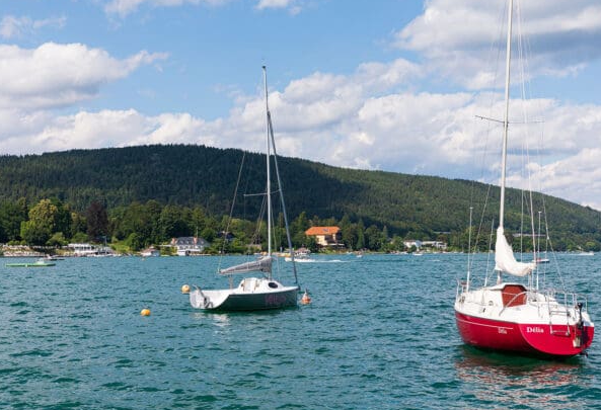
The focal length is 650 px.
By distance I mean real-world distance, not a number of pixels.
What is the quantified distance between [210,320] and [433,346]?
20734 millimetres

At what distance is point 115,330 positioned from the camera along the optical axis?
161 feet

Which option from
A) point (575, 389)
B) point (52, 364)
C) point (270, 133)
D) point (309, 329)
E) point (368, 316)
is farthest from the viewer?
point (270, 133)

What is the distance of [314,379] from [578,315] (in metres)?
13.3

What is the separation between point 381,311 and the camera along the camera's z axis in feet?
201

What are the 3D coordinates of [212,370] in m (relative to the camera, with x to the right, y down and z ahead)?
(-4.52, 8.48, 33.88)

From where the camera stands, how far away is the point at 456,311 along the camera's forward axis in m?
38.4

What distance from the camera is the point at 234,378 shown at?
31964 mm

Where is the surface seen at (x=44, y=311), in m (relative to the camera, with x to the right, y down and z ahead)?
(-24.34, 10.12, 62.86)

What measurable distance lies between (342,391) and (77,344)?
20833 millimetres

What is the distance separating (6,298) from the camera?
253ft

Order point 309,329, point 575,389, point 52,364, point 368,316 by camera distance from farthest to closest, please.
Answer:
point 368,316 > point 309,329 > point 52,364 > point 575,389

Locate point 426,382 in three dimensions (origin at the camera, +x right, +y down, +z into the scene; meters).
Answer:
(5.83, 8.23, 30.45)

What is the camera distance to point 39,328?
5054cm

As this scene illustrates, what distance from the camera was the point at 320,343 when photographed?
4201 centimetres

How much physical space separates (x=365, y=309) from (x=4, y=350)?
33647mm

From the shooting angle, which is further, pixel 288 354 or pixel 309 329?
pixel 309 329

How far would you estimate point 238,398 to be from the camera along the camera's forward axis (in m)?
27.9

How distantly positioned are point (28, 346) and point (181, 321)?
14.5m

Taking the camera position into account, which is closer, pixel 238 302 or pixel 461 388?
pixel 461 388

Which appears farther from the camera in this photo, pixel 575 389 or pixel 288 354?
pixel 288 354

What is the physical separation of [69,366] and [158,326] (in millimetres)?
16077

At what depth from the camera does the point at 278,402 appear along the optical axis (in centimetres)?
2723
